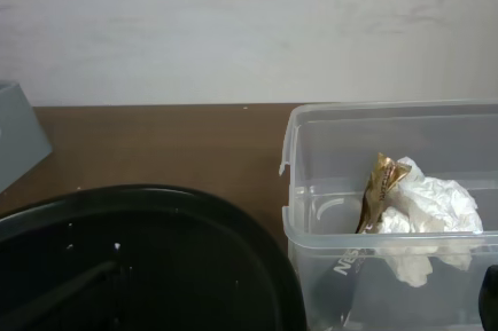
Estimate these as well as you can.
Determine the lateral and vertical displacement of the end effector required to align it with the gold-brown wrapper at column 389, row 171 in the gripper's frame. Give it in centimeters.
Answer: It's 8.1 cm to the right and 9.3 cm down.
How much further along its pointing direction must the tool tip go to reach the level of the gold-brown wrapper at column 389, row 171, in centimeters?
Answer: It's 23.4 cm.
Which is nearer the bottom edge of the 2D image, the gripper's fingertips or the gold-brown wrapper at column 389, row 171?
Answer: The gripper's fingertips are closer to the bottom edge than the gold-brown wrapper at column 389, row 171.
